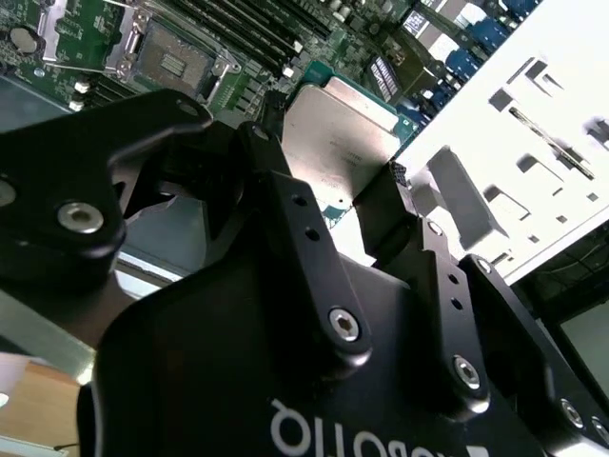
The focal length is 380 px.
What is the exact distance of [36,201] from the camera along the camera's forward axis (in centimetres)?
6.1

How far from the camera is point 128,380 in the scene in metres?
0.054

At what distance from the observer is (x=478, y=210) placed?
12.47 inches

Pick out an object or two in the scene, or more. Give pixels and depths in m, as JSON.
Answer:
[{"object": "cpu", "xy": [338, 143], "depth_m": 0.144}]

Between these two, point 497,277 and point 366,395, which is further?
point 497,277

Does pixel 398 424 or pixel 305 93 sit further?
pixel 305 93

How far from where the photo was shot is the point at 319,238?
84mm

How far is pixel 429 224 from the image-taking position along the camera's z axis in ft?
0.422

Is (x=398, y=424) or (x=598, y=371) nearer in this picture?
(x=398, y=424)

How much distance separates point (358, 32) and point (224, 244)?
0.910 feet

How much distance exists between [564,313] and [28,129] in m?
1.697

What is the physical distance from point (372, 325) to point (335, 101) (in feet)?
0.274

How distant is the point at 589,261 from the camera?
158.8cm

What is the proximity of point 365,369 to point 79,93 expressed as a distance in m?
0.363

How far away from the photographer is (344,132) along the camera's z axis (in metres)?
0.141

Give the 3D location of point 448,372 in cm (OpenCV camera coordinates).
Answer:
(2.9, 2.9, 7.4)

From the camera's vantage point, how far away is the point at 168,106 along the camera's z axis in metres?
0.102

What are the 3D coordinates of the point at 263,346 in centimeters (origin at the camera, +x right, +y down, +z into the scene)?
(-0.7, 2.1, 6.8)
